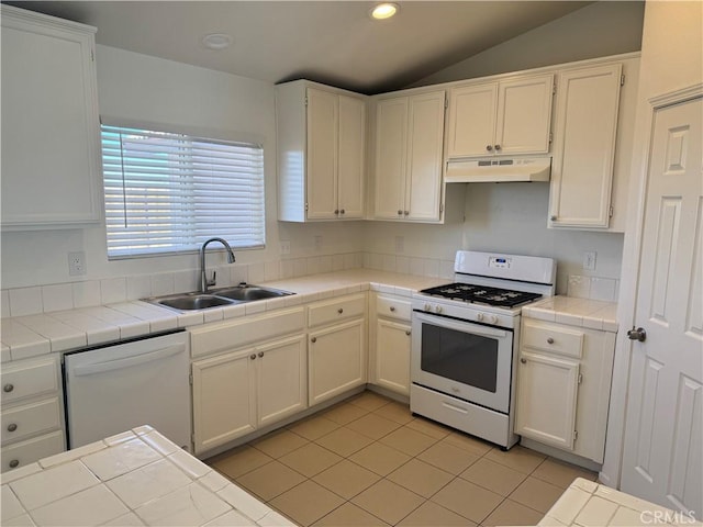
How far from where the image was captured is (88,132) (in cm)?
232

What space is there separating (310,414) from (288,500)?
950mm

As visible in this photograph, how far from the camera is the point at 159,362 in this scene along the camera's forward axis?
7.94ft

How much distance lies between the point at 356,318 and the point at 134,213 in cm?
167

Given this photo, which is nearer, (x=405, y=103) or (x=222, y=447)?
(x=222, y=447)

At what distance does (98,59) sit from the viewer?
2.63 metres

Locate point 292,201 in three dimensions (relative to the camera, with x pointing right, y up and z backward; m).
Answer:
(-0.44, 0.46, -3.54)

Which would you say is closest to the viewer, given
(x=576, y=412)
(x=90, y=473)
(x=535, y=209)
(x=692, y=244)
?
(x=90, y=473)

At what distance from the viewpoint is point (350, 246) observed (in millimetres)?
4305

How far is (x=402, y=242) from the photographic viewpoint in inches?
163

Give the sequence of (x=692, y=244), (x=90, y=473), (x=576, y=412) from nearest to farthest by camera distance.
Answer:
(x=90, y=473) < (x=692, y=244) < (x=576, y=412)

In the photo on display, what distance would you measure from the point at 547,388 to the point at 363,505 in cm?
126

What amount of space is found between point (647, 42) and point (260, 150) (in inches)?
95.7

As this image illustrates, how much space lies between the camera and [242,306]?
110 inches

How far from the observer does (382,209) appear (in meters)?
3.85

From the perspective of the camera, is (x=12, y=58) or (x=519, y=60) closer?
(x=12, y=58)

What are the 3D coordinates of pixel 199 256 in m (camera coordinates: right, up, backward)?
(-1.02, 0.05, -3.21)

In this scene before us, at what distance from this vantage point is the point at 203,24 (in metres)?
2.62

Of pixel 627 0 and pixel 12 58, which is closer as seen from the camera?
pixel 12 58

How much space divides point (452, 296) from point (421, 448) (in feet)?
3.21

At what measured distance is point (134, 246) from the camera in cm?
291

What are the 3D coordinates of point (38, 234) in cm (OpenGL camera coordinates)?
(-163, 15, -249)

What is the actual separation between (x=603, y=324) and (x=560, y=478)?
2.98ft
